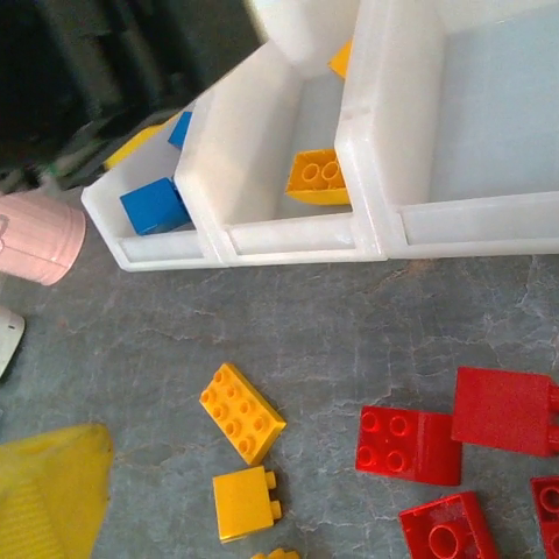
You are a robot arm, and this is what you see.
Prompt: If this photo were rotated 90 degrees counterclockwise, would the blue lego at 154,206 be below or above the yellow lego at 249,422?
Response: below

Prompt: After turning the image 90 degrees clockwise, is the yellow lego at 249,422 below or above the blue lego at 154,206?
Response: below

